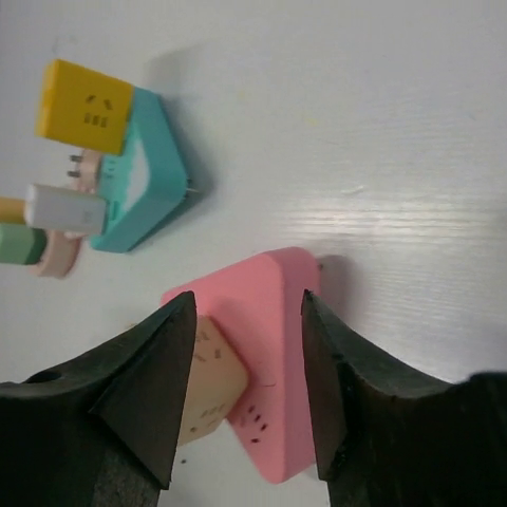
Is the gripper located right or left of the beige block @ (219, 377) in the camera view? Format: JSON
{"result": "right"}
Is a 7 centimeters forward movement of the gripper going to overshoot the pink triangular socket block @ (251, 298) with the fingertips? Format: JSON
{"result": true}
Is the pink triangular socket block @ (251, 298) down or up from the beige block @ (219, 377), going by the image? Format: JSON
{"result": "up"}
